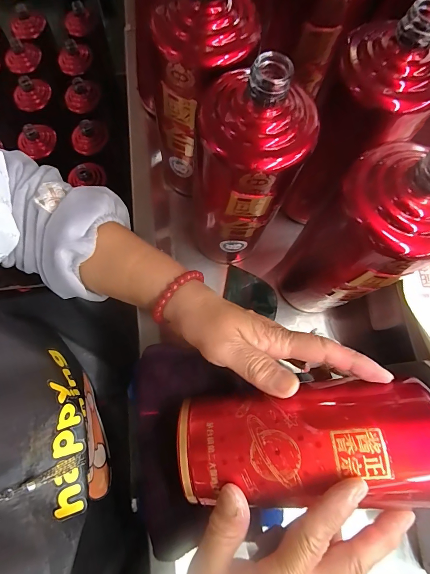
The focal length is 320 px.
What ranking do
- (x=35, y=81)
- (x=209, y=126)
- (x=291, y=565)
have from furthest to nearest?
(x=35, y=81), (x=209, y=126), (x=291, y=565)

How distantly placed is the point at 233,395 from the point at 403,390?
0.373 feet

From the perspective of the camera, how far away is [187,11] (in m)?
0.23

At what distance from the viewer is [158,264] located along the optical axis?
0.855 ft

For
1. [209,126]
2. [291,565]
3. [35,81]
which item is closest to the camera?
[291,565]

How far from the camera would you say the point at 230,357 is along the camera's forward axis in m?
0.22

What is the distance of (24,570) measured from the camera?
15.1cm

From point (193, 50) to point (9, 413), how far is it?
0.27 metres

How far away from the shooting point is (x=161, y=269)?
258 mm

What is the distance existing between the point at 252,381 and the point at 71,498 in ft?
0.49

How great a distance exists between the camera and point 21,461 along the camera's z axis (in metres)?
0.18

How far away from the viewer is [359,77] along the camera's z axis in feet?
0.84

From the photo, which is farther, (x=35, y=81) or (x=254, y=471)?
(x=35, y=81)

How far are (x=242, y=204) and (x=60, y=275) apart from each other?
0.529 feet

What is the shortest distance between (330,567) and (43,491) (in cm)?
18.5

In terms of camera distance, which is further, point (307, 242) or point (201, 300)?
point (307, 242)

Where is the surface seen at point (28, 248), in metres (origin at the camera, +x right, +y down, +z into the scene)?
(-0.164, -0.031, 0.266)

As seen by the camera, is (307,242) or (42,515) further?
(307,242)

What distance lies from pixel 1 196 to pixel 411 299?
0.37m

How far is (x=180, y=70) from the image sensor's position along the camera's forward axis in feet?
0.79

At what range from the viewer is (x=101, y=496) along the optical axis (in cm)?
28.9

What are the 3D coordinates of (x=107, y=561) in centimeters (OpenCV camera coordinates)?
(-9.5, 24.1, 25.2)

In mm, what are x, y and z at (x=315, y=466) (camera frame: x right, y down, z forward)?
(59, 111, 190)
